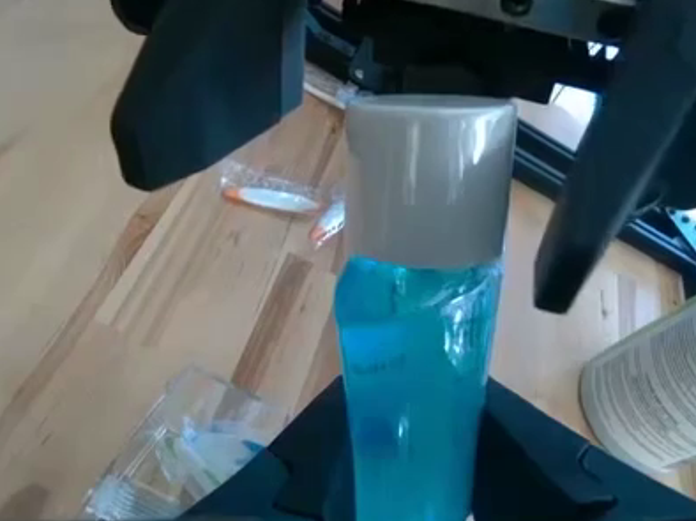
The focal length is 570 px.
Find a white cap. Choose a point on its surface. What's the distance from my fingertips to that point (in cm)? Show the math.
Where the fingertips would meet: at (416, 392), depth ~ 10.9 cm
White cap: at (430, 140), depth ~ 6.9 cm
Ahead = object depth - fingertip depth = 6.9 - 10.9 = -4.0 cm
Right of the fingertips ~ -0.2 cm
Down from the fingertips ~ -3.7 cm
Total distance = sqrt(ahead**2 + right**2 + down**2) = sqrt((-4.0)**2 + (-0.2)**2 + (-3.7)**2) = 5.5 cm
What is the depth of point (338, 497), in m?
0.07
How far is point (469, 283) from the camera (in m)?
0.08
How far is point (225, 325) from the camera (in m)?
0.37
